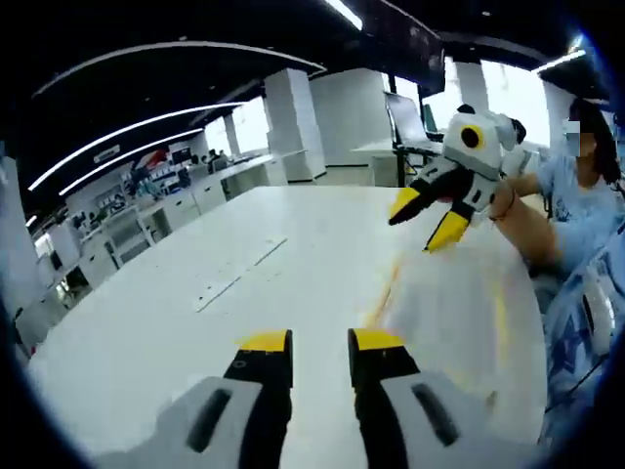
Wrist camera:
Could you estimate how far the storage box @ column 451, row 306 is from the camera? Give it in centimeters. 24.6 cm
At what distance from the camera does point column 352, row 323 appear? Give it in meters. 0.269 m
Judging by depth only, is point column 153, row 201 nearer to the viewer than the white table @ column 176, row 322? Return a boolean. false
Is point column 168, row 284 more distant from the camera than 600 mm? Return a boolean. false
